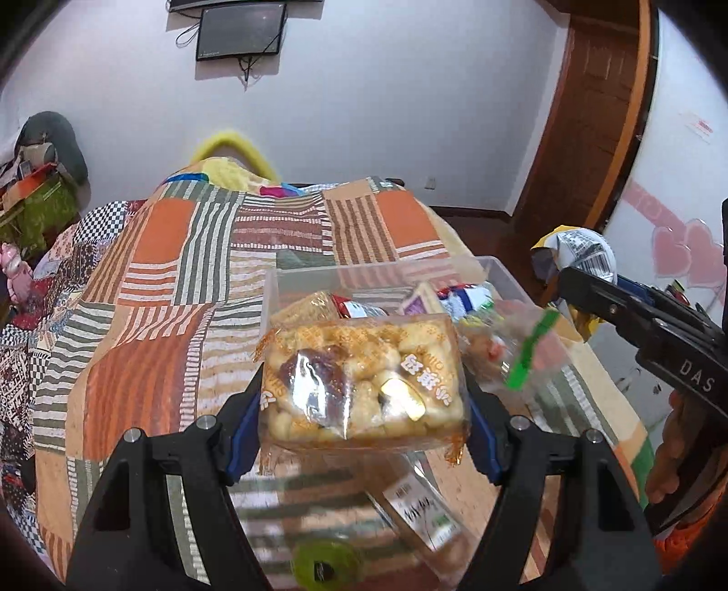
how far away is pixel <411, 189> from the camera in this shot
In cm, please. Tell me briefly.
Along the camera's viewing axis, pixel <411, 189> is 176 cm out.
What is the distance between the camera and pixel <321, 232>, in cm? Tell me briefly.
The camera sees pixel <321, 232> at a depth of 55 cm.
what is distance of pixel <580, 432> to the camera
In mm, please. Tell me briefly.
The camera sees pixel <580, 432> at a depth of 205 mm.
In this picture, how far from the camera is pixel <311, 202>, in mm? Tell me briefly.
From the lens, pixel <311, 202> is about 634 mm away.
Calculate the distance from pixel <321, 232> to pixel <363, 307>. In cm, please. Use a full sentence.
Taking depth into account, pixel <321, 232> and pixel <363, 307> are 33 cm apart.
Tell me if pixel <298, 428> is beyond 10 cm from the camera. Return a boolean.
False
